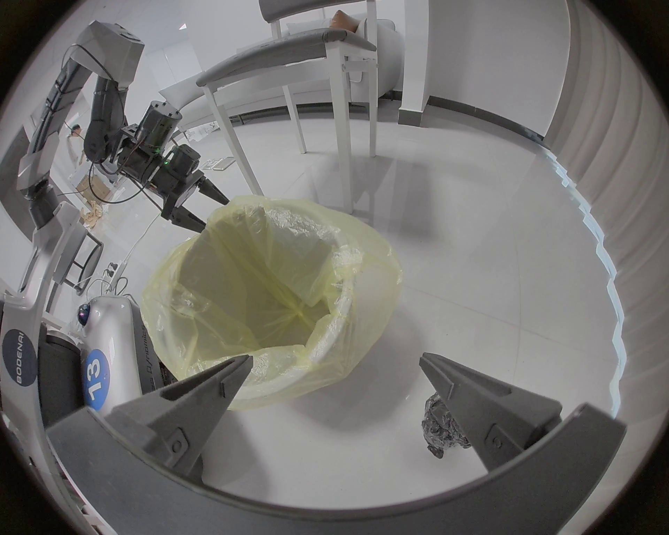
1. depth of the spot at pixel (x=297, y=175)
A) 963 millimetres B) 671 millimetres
B
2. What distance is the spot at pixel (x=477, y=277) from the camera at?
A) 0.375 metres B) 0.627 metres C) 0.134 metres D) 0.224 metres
A
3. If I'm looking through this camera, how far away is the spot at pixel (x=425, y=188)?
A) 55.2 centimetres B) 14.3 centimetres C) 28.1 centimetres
A
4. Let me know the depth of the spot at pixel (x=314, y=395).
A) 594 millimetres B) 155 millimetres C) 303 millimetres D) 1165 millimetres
C
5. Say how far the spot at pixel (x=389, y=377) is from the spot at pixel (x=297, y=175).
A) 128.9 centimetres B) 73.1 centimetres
B
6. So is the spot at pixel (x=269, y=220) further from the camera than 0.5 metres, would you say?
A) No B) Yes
A
